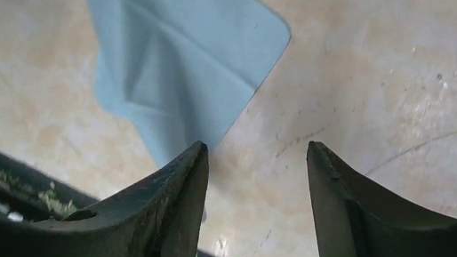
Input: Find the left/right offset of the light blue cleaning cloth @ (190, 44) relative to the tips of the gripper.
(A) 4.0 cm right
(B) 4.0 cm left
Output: (B)
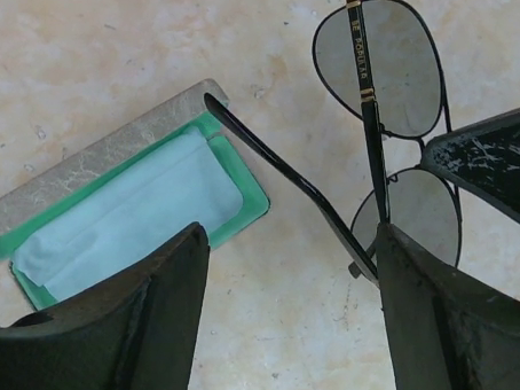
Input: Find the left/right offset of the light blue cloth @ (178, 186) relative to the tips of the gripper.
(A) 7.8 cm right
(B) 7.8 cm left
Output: (B)
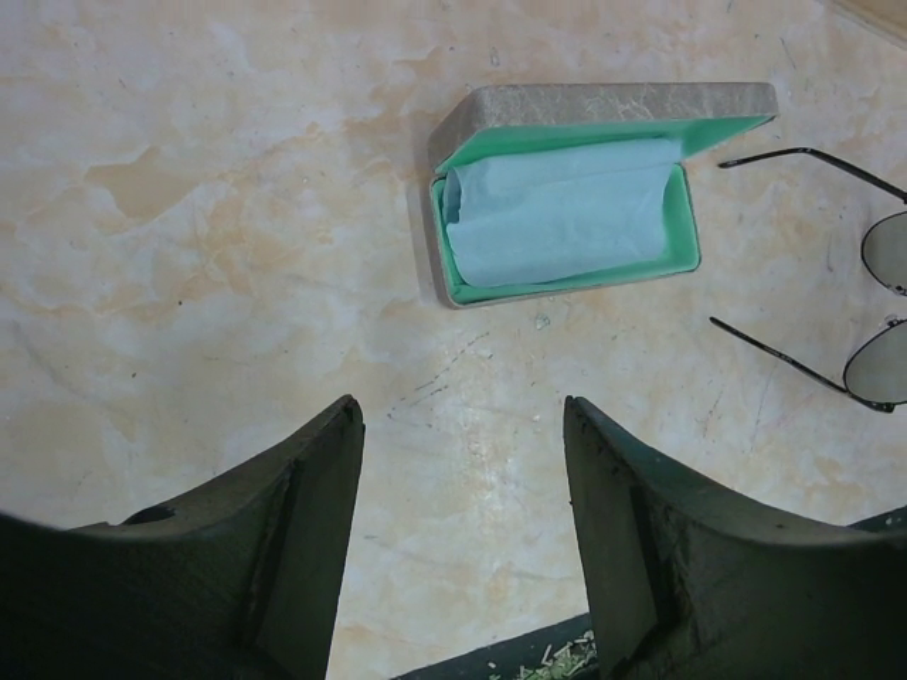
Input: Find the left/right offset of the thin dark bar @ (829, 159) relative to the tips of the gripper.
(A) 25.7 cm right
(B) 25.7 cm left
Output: (A)
